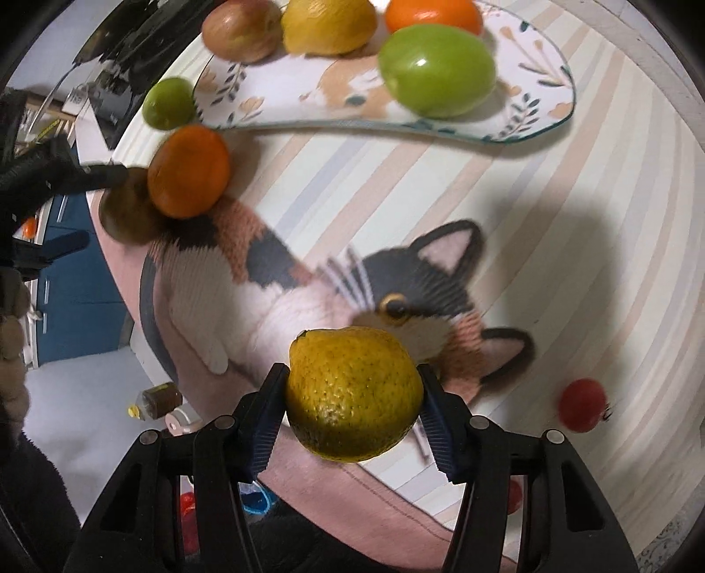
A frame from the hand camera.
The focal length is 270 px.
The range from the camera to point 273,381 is 93 mm.
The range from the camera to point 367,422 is 79 mm.
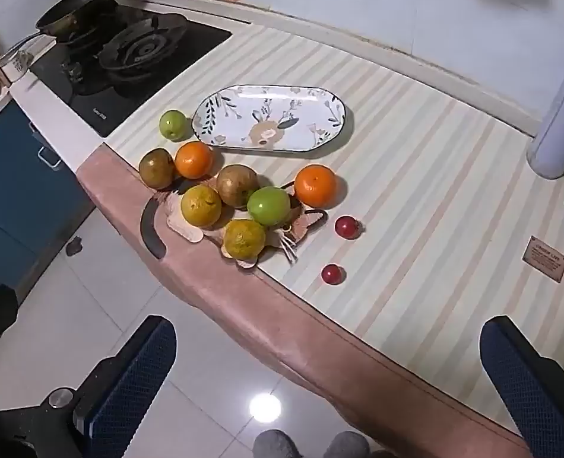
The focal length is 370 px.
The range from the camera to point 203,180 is 604 mm.
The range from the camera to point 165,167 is 571 mm.
